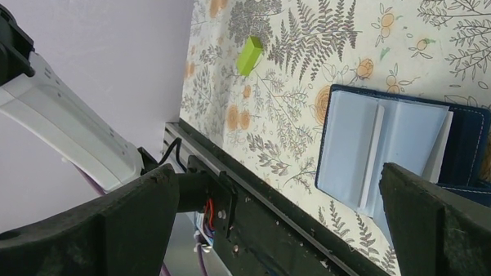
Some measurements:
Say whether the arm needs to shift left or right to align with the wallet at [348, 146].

Right.

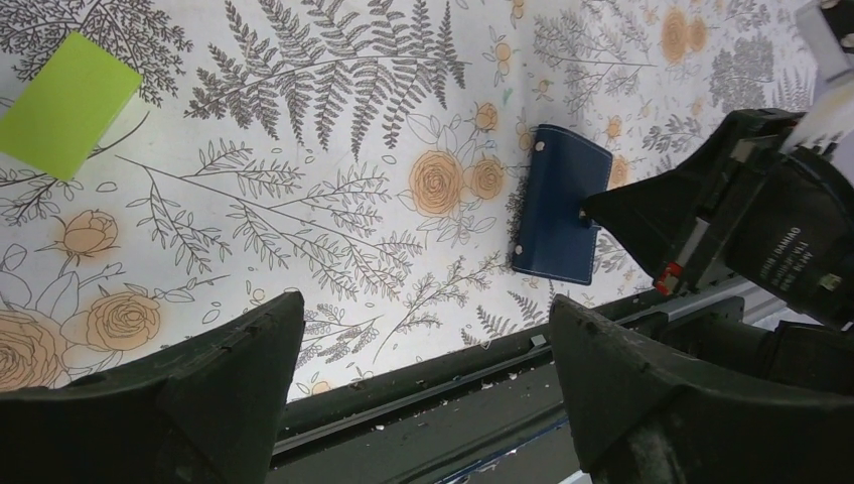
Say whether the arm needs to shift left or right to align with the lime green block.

Left.

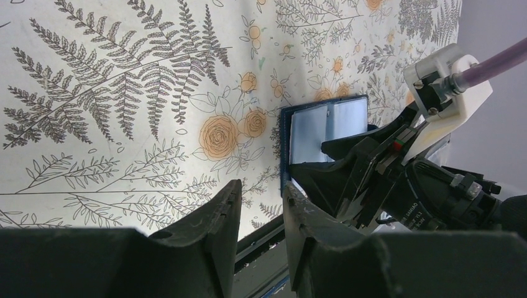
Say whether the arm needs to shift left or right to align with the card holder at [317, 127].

Right.

